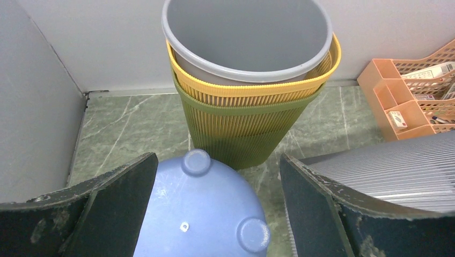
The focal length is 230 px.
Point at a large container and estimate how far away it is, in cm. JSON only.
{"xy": [243, 42], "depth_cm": 46.7}
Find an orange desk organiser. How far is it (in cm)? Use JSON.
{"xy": [389, 90], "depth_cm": 68.2}
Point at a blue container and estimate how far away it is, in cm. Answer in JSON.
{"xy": [204, 219], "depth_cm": 26.4}
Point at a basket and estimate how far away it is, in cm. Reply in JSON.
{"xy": [215, 95], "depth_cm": 28.9}
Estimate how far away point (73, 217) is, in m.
0.070
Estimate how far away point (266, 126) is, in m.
0.382
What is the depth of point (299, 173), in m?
0.110
